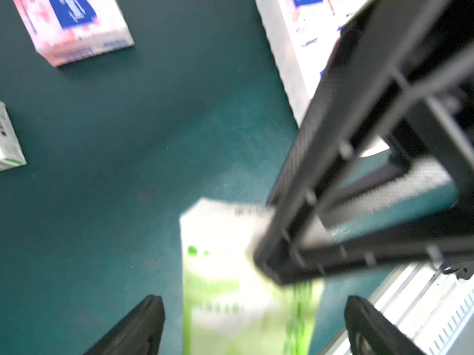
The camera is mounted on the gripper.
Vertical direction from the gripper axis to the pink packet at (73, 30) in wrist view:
Up
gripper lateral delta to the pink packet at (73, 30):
Left 15.3 cm
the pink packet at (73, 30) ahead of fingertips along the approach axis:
15.5 cm
